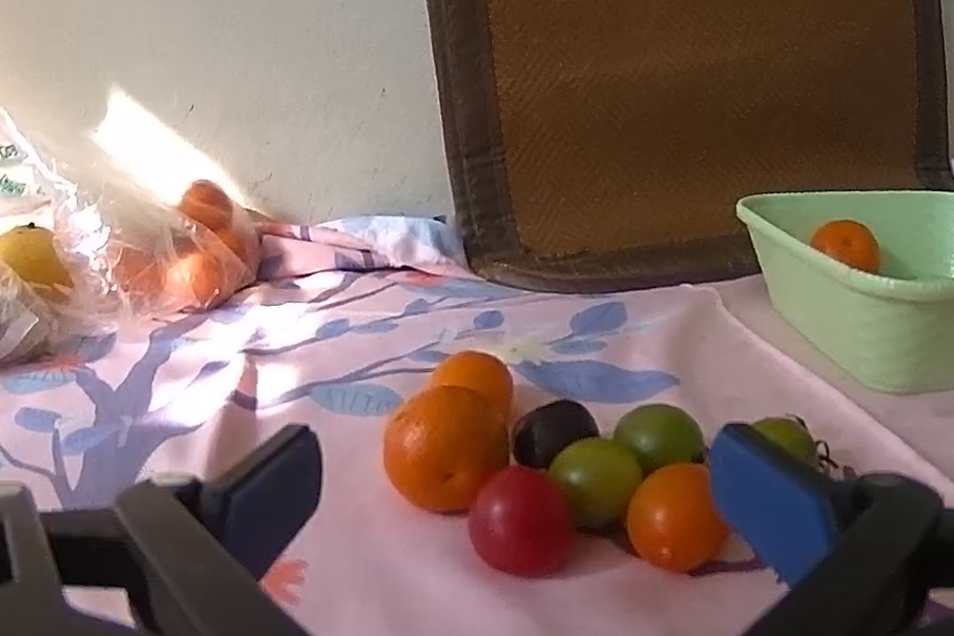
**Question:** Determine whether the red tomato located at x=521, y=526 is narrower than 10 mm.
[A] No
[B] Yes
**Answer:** A

